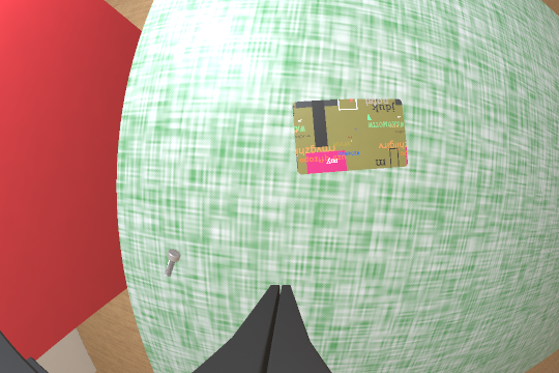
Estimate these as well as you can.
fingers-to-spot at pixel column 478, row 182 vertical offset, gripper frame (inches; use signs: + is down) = -1.7
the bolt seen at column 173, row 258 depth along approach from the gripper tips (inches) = 2.5
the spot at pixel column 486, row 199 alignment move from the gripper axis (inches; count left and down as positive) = [-7.2, -1.1]
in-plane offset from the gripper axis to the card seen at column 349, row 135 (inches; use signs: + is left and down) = [-1.8, -3.1]
